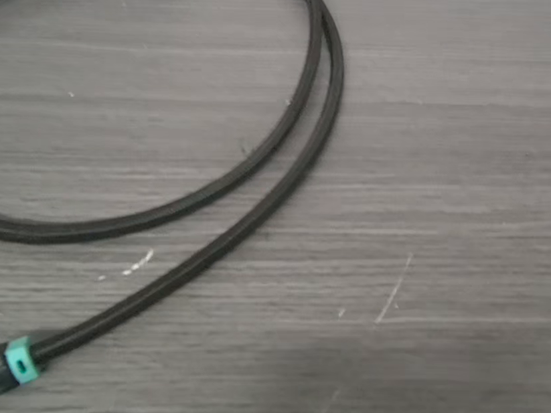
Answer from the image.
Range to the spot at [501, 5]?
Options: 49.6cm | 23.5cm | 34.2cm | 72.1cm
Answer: 23.5cm
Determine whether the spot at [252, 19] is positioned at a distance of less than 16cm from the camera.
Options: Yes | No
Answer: No
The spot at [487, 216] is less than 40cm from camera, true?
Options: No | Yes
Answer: Yes
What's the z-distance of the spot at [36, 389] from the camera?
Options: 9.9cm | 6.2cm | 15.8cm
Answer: 15.8cm
